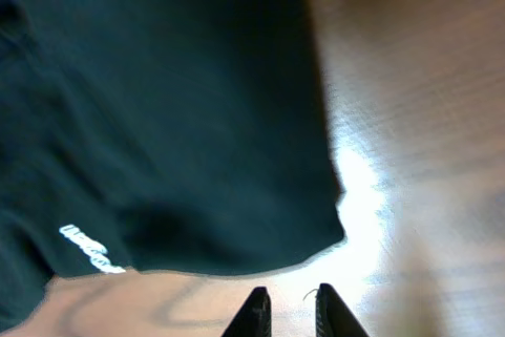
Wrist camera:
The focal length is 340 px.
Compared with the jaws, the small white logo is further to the left in the image.
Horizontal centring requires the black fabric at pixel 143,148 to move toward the right.
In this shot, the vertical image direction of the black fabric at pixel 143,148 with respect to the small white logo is up.
